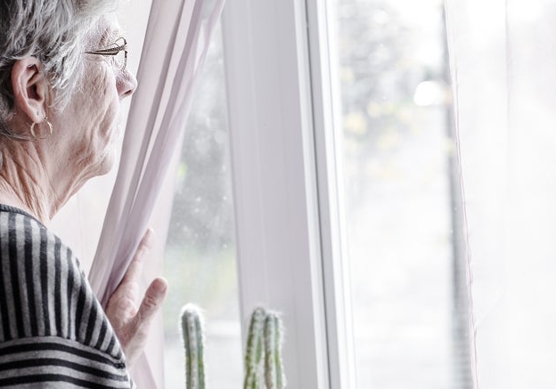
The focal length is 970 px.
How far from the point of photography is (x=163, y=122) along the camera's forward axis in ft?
4.37

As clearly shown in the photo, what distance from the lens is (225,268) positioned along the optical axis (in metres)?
1.75

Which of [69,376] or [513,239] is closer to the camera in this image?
[69,376]

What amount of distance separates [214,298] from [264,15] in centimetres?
51

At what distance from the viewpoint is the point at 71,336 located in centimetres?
90

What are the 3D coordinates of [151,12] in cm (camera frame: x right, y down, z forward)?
(-17, -24, 133)

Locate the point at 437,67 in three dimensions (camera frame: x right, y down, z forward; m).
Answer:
(0.26, -0.21, 1.61)

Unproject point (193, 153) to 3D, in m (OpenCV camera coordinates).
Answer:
(-0.15, -0.07, 1.78)

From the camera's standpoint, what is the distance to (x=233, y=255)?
1.75 m

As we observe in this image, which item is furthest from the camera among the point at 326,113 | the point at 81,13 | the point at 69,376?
the point at 326,113

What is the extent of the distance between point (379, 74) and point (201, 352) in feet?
1.80

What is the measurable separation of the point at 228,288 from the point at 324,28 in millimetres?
489

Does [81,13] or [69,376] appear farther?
[81,13]

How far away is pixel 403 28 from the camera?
5.34ft

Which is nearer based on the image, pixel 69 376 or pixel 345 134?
pixel 69 376

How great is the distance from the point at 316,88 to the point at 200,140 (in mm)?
264

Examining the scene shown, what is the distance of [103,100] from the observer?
1131mm

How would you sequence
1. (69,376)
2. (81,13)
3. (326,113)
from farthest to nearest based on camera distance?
(326,113) → (81,13) → (69,376)

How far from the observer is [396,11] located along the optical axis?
163cm

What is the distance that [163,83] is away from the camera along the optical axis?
133cm

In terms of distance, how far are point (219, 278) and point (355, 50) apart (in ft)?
1.54

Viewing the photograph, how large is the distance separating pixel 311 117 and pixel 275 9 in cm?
19

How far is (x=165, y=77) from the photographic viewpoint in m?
1.33
